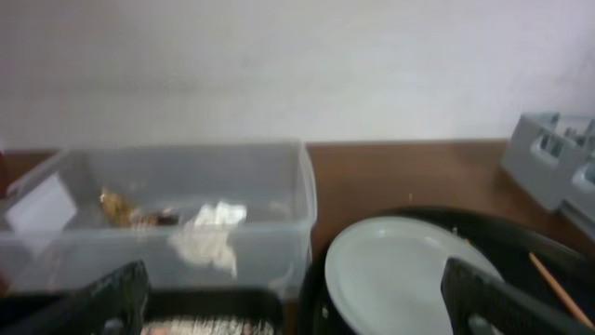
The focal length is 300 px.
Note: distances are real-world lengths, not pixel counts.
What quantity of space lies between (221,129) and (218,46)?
0.537ft

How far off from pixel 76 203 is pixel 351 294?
0.37 m

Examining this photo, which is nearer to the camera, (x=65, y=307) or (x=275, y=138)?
(x=65, y=307)

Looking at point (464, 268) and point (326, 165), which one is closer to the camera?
point (464, 268)

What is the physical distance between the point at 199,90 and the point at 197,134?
9.3 cm

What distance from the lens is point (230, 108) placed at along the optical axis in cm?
60.6

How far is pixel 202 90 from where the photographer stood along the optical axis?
1.914ft

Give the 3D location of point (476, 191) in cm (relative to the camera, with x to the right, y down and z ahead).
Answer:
(29.8, 3.8, 50.1)

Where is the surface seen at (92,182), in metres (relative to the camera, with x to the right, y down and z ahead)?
(-0.295, 0.021, 0.430)

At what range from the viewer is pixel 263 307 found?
0.942 ft

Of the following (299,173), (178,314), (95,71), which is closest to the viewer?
(178,314)

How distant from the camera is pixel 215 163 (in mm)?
430

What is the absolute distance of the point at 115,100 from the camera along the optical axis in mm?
579

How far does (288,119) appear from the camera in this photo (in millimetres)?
626

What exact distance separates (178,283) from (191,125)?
0.40 meters

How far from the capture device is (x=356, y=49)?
569 millimetres

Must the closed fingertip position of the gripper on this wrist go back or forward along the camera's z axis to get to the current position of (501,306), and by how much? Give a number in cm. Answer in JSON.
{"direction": "back", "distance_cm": 2.6}

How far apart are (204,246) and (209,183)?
7.71 inches

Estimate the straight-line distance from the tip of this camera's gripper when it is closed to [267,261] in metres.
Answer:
0.20

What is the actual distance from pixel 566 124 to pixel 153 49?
0.74 m

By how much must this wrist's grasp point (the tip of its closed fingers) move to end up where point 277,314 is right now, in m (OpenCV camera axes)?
(-0.018, 0.102, 0.185)

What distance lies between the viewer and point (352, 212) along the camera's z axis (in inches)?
17.69

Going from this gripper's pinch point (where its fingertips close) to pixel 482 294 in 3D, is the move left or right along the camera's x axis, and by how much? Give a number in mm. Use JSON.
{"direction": "right", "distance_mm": 48}

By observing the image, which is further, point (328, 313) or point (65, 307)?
point (328, 313)

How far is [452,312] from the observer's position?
0.09 meters

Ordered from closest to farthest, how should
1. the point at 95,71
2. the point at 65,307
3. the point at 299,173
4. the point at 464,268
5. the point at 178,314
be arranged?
1. the point at 65,307
2. the point at 464,268
3. the point at 178,314
4. the point at 299,173
5. the point at 95,71

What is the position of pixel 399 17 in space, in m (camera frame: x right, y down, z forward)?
(0.185, -0.275, 0.546)
